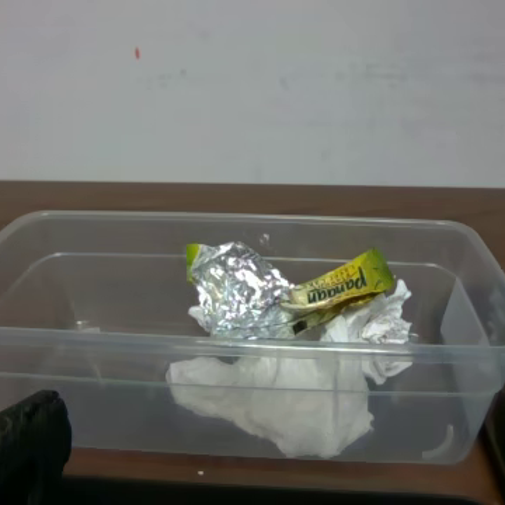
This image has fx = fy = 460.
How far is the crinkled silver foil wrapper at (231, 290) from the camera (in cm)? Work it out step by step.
True size ≈ 6.6 cm
Edges: (197, 292), (290, 288)
Size in the image = √((290 - 197)² + (292 - 288)²) = 93 px
Depth = focal length × true size / size in the image = 460 × 6.6 / 93 = 32.6 cm
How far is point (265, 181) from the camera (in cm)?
60.5
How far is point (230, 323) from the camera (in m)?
0.314
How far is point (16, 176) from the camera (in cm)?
61.4
